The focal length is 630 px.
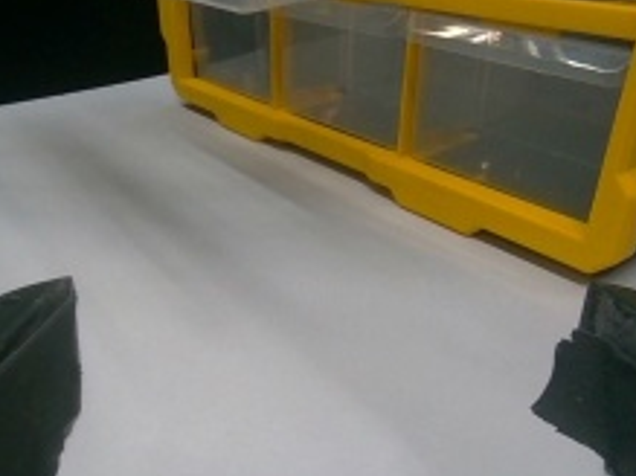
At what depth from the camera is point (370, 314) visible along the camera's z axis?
11.13 inches

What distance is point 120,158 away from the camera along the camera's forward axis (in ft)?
1.48

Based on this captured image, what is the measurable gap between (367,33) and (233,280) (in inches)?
6.18

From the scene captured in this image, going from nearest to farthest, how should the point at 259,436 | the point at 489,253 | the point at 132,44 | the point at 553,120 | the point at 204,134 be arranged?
1. the point at 259,436
2. the point at 553,120
3. the point at 489,253
4. the point at 204,134
5. the point at 132,44

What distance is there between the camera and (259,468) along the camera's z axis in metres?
0.20

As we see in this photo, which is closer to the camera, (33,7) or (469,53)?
(469,53)

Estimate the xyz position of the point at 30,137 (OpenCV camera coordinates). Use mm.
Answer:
(-229, -80, 490)

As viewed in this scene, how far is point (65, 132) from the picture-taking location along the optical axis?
502mm

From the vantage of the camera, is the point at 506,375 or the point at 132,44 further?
the point at 132,44

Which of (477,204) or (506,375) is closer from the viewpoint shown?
(506,375)

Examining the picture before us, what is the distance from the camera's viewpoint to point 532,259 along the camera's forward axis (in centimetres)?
32.5

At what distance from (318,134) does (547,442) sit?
0.850 ft

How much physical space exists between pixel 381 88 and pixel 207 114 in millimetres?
203

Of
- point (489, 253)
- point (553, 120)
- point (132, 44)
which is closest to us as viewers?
point (553, 120)

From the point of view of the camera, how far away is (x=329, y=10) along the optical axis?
379 mm

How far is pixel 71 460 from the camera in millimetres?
206

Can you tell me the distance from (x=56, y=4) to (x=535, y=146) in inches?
27.93

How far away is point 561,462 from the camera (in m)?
0.21

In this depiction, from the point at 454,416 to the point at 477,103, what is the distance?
6.71 inches

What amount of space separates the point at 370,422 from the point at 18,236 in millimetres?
234

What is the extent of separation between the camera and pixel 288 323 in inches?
10.88

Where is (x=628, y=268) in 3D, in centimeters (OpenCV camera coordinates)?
(14.9, 1.5, 31.9)

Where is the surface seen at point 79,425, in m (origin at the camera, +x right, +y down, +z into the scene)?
(-0.087, 0.068, 0.220)
